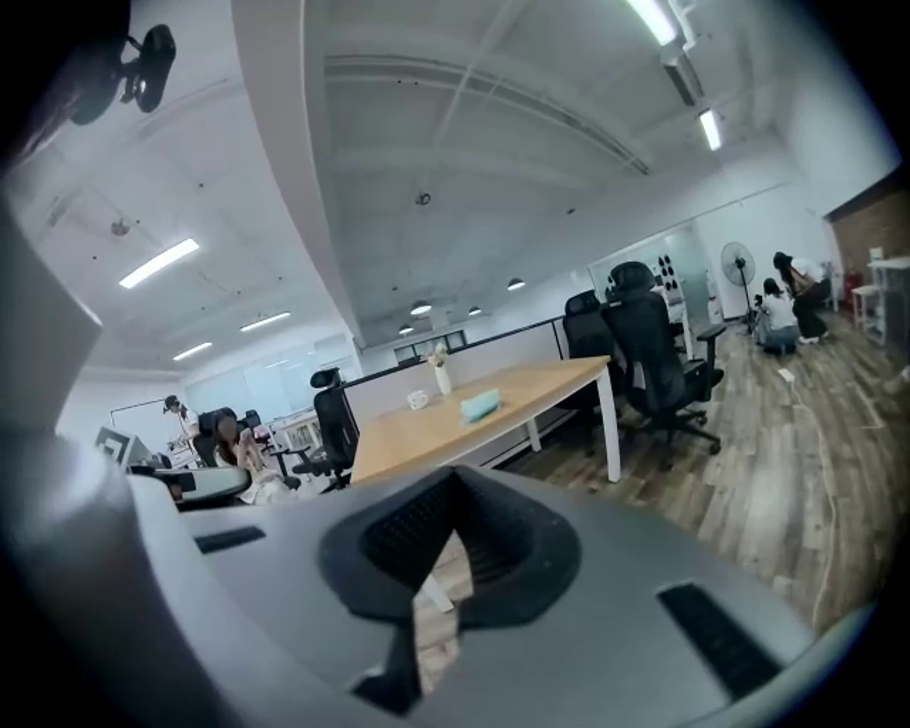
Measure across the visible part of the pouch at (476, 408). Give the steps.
True span ≈ 14.6 cm
Endpoints: (463, 414), (499, 398)
Span in pixels = √((499 - 463)² + (414 - 398)²) = 39 px
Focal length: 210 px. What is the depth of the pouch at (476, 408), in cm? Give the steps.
Distance from the camera = focal length · true span / span in pixels = 210 · 14.6 / 39 = 78.6 cm
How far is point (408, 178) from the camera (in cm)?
240.5
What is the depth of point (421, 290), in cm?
617.2
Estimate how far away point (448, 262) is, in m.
5.11
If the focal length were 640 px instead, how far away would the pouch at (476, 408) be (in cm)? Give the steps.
Distance from the camera = focal length · true span / span in pixels = 640 · 14.6 / 39 = 239.6 cm
